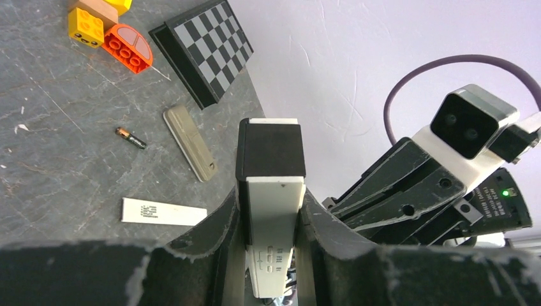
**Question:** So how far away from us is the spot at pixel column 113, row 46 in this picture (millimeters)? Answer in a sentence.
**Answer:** The spot at pixel column 113, row 46 has a depth from the camera of 364 millimetres.

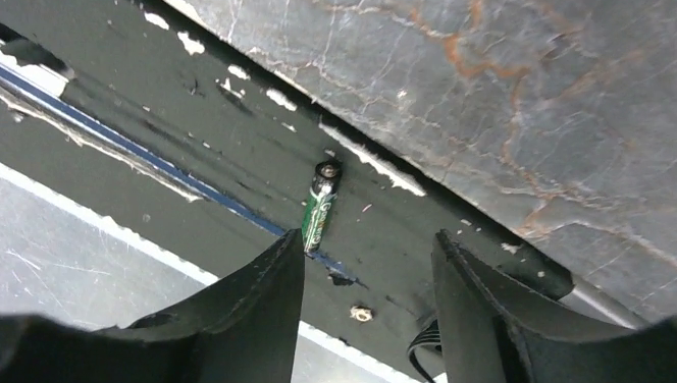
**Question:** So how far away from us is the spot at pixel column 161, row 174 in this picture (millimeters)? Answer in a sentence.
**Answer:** The spot at pixel column 161, row 174 has a depth from the camera of 187 millimetres.

